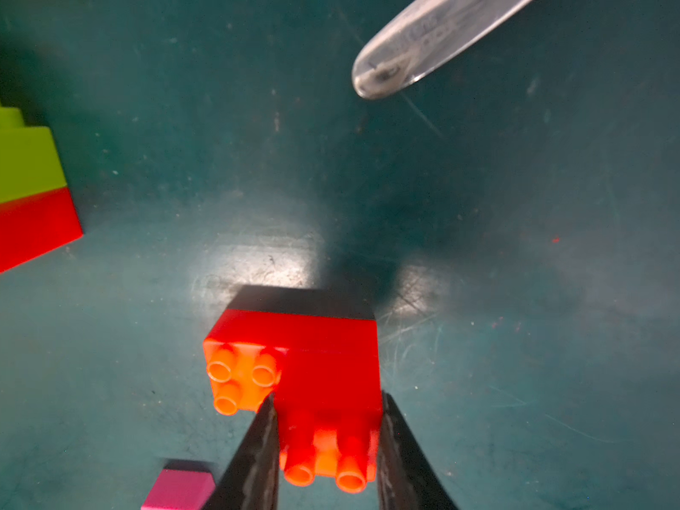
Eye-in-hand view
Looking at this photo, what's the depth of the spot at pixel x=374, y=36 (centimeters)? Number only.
7.4

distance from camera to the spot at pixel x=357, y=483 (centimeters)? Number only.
8.2

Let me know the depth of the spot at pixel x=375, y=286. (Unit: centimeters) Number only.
10.4

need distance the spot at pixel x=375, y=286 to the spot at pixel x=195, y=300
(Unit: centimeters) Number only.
7.2

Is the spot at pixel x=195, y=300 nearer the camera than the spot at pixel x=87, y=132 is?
No.

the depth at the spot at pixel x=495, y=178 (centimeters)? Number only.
8.8

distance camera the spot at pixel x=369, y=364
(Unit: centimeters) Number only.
9.2

